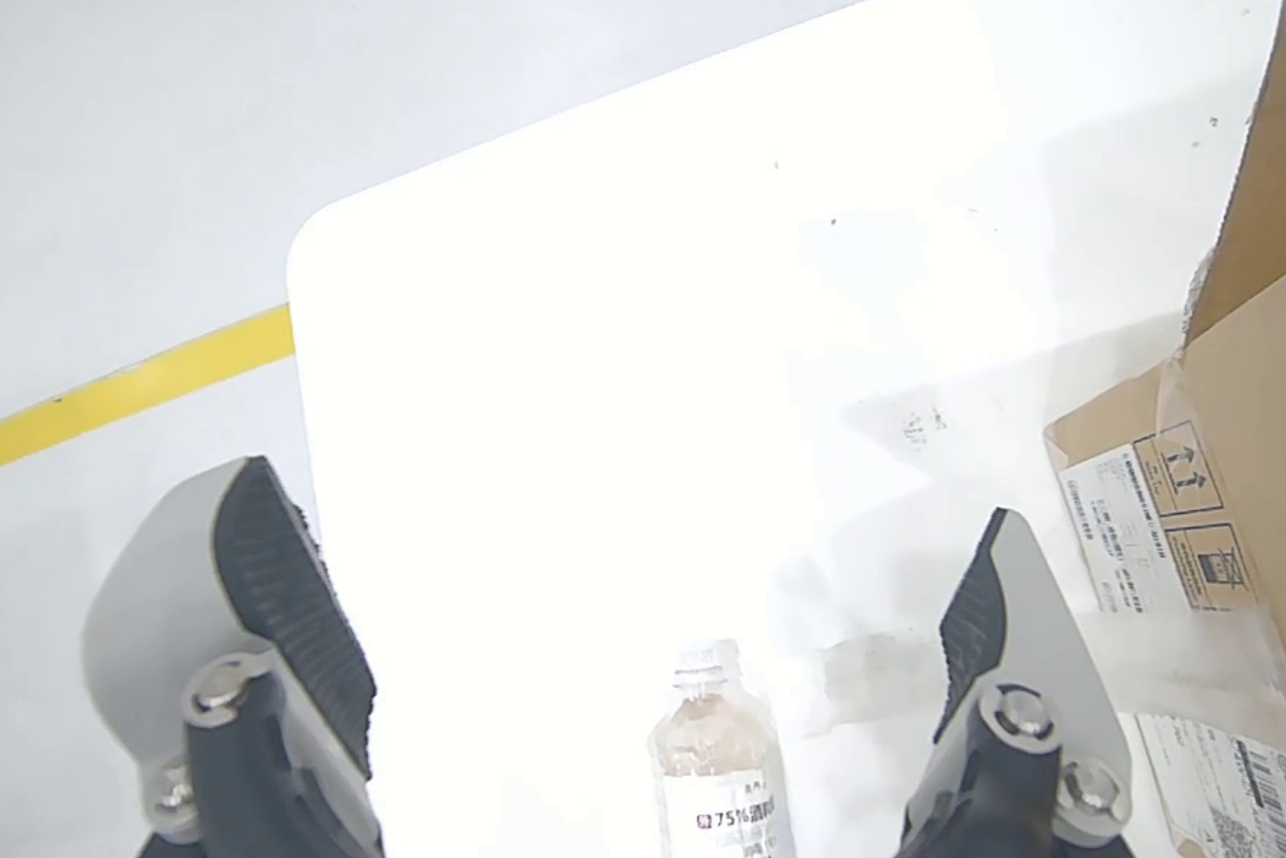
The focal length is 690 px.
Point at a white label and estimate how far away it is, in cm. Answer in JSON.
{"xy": [723, 822], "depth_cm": 34.3}
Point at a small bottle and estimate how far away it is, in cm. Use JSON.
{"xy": [716, 759], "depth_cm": 35.9}
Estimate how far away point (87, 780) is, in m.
1.23
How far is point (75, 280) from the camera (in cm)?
136.6
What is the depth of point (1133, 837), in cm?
35.6
